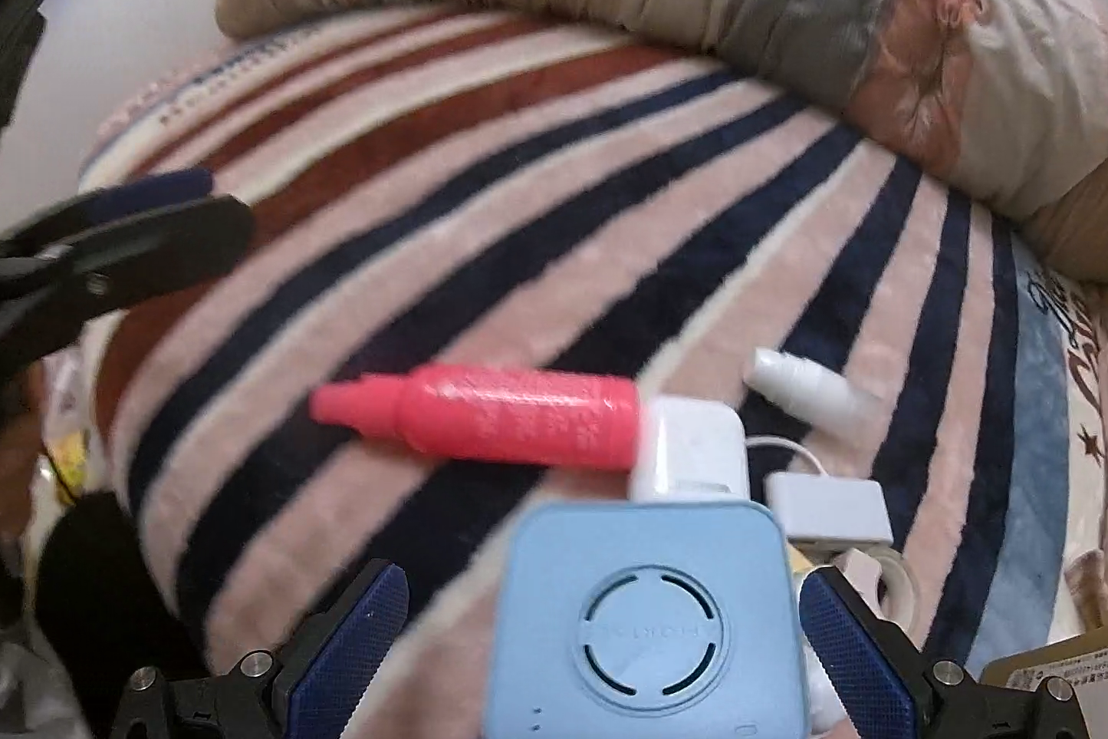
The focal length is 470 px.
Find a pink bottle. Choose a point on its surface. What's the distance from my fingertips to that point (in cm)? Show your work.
Where the fingertips would meet: pixel (605, 564), depth: about 12.9 cm
Pink bottle: pixel (493, 411), depth: about 14.8 cm
Forward = object depth - fingertip depth = 14.8 - 12.9 = 1.9 cm
Right of the fingertips: about -3.5 cm
Down from the fingertips: about -4.4 cm
Straight-line distance = sqrt(forward^2 + right^2 + down^2) = sqrt(1.9^2 + (-3.5)^2 + (-4.4)^2) = 5.9 cm
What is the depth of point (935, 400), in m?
0.21
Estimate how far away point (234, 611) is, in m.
0.13
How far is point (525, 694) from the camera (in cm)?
10.1
